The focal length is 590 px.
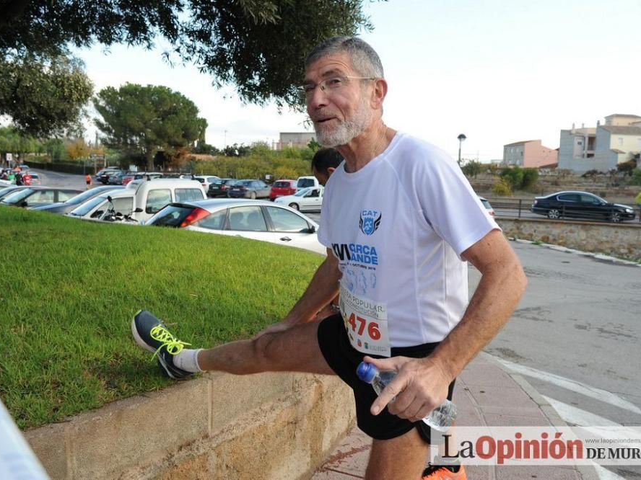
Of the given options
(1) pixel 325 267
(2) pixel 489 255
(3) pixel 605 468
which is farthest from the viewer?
(3) pixel 605 468

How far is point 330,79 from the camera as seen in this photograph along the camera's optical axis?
236 centimetres

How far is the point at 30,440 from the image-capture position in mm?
2199

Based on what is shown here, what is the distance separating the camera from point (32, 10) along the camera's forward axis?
7020mm

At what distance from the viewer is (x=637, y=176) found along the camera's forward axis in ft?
179

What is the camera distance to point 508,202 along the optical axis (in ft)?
141

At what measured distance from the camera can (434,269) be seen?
2156 millimetres

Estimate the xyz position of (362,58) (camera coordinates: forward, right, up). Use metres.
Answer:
(2.35, 0.17, 0.72)

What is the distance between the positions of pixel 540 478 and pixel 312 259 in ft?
13.7

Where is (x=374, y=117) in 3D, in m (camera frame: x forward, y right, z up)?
(2.39, 0.22, 0.49)

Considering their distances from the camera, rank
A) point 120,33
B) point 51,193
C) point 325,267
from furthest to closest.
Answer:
1. point 51,193
2. point 120,33
3. point 325,267

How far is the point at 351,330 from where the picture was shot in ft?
7.80

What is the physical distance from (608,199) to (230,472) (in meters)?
51.8

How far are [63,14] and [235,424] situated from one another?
6093mm

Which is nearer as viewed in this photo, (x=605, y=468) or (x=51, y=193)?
(x=605, y=468)

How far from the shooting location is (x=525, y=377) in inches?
219

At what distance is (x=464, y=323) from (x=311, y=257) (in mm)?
5556

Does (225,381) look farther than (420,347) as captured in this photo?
Yes

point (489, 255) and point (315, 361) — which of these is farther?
point (315, 361)

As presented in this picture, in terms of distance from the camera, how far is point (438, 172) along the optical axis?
2.06 m

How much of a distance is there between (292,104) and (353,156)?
16.5ft

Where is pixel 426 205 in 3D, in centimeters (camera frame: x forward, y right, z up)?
(208, 37, 12)

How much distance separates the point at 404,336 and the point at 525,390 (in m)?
3.08
